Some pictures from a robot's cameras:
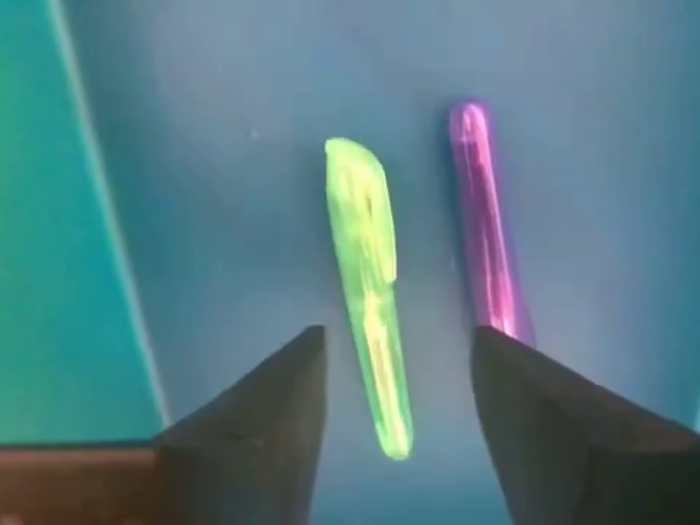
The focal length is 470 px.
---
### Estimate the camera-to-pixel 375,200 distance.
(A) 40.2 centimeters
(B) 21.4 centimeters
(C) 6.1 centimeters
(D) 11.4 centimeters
(D)

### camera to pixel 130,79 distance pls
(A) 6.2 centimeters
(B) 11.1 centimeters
(B)

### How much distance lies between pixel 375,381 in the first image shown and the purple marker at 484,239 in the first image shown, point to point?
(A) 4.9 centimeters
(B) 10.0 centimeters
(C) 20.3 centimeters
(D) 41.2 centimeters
(A)

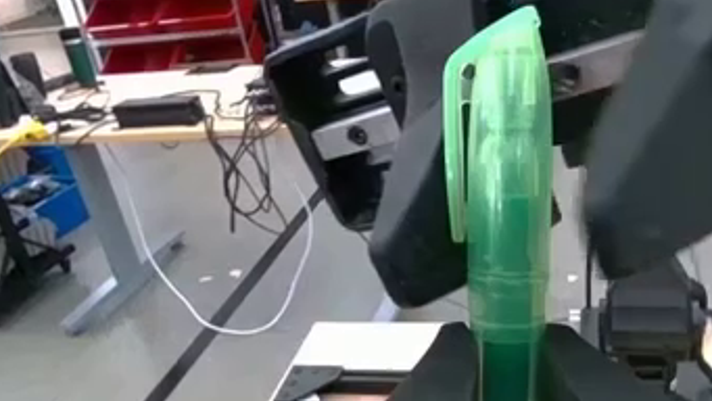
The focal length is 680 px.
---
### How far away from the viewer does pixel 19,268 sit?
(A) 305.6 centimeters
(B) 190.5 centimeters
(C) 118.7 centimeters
(A)

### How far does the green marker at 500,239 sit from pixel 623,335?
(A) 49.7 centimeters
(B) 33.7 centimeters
(A)

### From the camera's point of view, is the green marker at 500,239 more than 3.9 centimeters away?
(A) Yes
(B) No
(A)

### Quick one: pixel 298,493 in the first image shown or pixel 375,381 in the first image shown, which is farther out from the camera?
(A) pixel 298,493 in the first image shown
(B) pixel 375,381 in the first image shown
(B)

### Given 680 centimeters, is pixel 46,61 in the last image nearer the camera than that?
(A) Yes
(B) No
(A)

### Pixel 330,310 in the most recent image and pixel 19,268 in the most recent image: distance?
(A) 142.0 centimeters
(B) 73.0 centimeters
(A)

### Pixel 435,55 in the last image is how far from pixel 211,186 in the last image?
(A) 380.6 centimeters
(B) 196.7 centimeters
(A)

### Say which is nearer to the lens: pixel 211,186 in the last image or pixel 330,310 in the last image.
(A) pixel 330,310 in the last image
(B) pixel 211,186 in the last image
(A)

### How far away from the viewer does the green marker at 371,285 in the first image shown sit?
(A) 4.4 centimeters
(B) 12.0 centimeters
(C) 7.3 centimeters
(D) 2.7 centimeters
(B)

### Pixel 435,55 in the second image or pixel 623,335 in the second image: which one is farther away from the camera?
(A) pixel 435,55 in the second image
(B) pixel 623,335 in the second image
(B)

